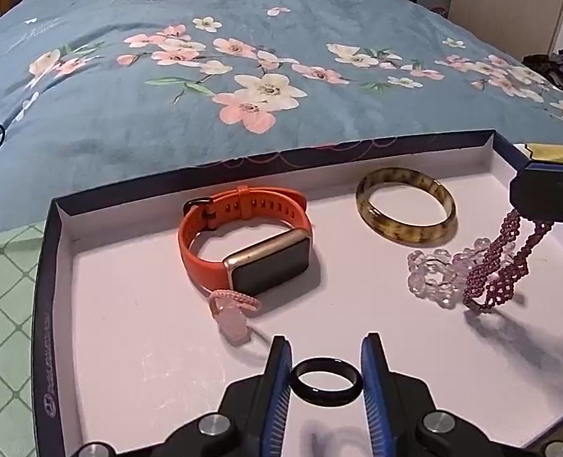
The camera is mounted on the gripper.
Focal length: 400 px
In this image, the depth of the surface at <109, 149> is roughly 39 centimeters.
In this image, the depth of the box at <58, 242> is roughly 19 centimeters.
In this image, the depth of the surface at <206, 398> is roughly 15 centimeters.
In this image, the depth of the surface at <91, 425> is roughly 14 centimeters.
